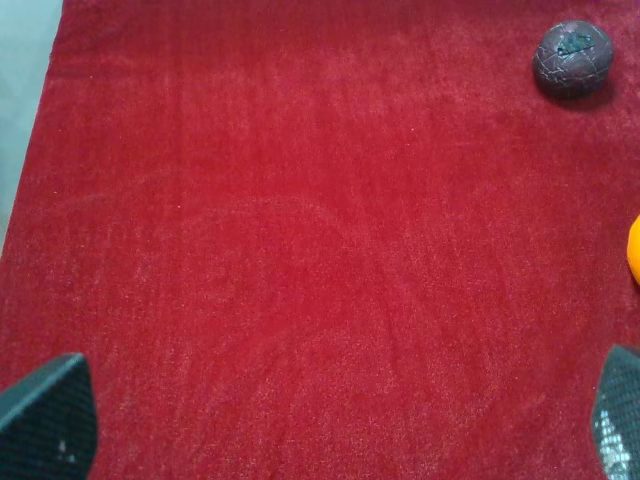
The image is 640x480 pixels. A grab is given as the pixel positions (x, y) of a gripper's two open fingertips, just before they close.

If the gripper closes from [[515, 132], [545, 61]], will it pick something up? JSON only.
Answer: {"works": false, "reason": "finger_hits_object"}

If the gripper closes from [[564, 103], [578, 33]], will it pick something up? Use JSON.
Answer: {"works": true}

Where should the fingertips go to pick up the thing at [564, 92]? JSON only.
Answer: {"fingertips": [[519, 69], [623, 75]]}

